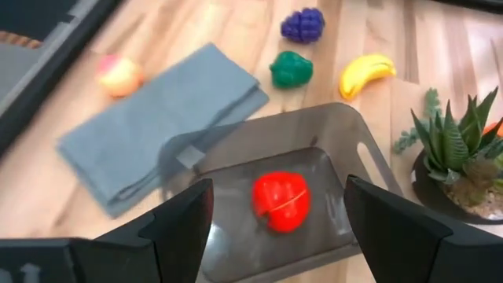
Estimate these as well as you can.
> Which way, up or down in the wrist camera picture, should the jaws move so they point straight at the red round toy fruit?
down
> how far ahead along the gripper direction is the red round toy fruit
Report lengths in centimeters.
10.9
> Compute the lateral displacement of the red round toy fruit from the center of the fingertips. Report lengths in centimeters. Use signs: + is right.
1.5
